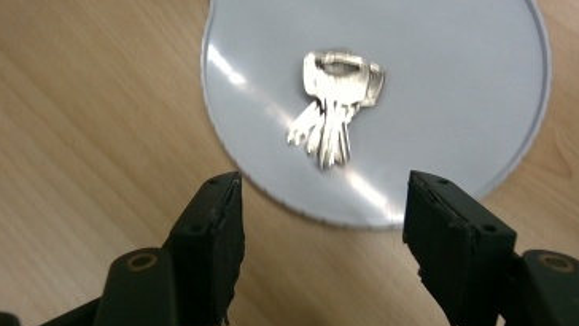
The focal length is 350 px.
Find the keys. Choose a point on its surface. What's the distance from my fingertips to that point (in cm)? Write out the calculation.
Where the fingertips would meet: pixel (322, 197), depth ≈ 11.2 cm
Keys: pixel (336, 104), depth ≈ 17.1 cm
Ahead = object depth - fingertip depth = 17.1 - 11.2 = 5.9 cm
Right of the fingertips ≈ 1.2 cm
Down from the fingertips ≈ -4.3 cm
Distance = √(ahead² + right² + down²) = √(5.9² + 1.2² + (-4.3)²) = 7.4 cm
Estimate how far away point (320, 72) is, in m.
0.174
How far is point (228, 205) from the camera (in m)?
0.083
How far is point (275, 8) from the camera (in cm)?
18.3
